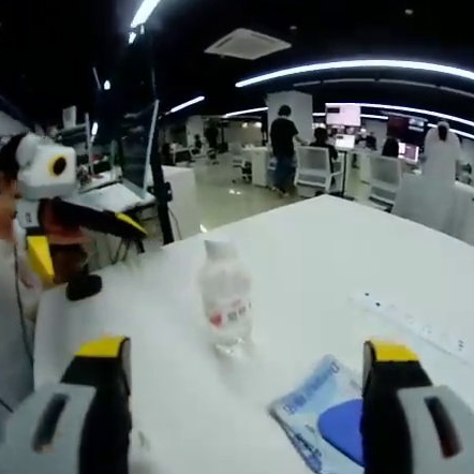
(1) Across, is the bottle bigger than 3.4 cm? Yes or no?
Solution: Yes
